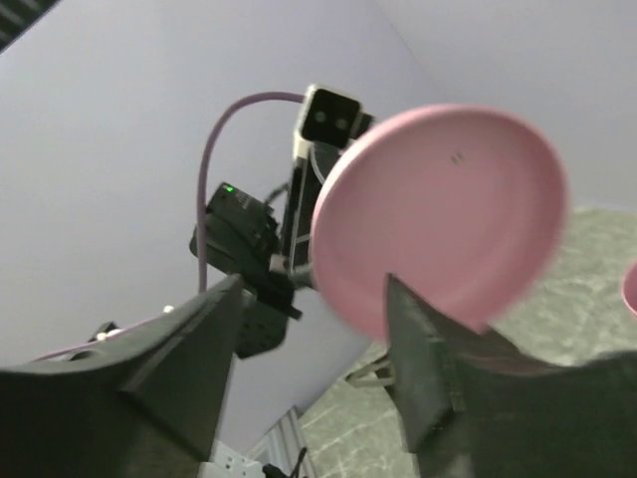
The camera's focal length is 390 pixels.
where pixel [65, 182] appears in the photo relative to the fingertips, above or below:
above
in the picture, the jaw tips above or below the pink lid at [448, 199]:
below
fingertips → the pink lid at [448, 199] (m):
0.079
